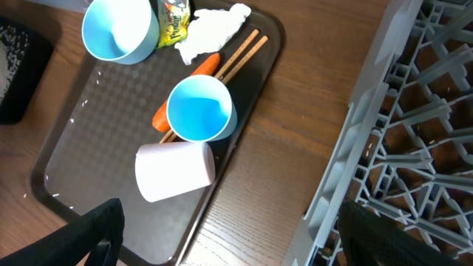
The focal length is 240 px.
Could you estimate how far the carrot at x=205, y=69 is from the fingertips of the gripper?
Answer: About 27.7cm.
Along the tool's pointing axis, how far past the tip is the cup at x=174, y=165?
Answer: About 17.2cm.
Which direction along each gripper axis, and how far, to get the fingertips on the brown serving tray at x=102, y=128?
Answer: Left: 21.7cm, down: 8.6cm, forward: 28.2cm.
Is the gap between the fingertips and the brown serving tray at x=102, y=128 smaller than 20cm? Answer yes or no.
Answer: No.
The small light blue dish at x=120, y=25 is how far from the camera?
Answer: About 39.1cm.
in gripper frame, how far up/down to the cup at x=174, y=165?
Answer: Down: 8.4cm.
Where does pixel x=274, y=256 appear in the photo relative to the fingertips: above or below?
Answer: Below.
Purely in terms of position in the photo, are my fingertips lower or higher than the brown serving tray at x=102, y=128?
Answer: Lower.
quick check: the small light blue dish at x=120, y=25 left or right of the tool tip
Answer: Left.
